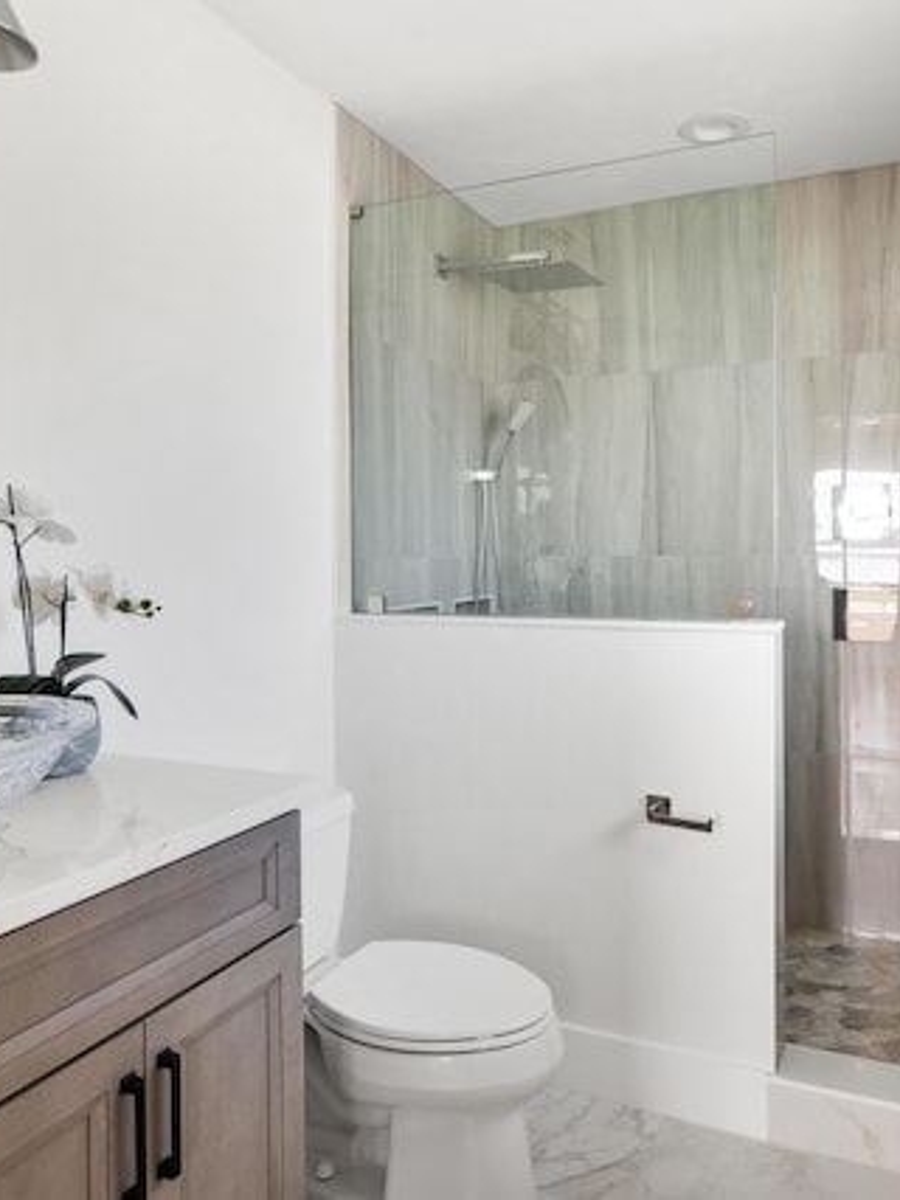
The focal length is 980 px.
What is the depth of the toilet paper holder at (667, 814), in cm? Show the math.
Edges: (644, 807), (716, 823)
True span ≈ 16.4 cm
Span in the image = √((716 - 644)² + (823 - 807)²) = 74 px
Depth = focal length · true span / span in the image = 980 · 16.4 / 74 = 217.2 cm
